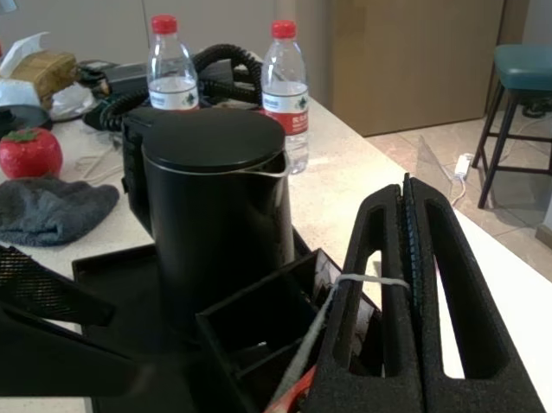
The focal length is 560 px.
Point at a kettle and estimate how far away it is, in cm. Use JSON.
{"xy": [207, 167], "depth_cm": 42.5}
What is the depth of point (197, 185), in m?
0.43
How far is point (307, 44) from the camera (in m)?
2.58
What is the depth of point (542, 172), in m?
2.29
